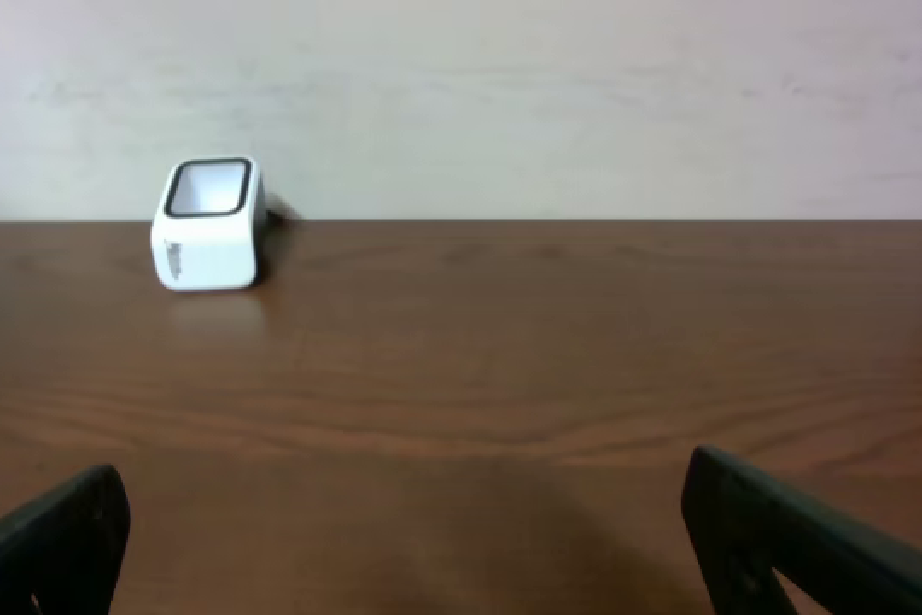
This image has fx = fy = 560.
tool tip to the scanner along axis = 14.8 inches
left/right shift for the scanner = left 6.2 inches
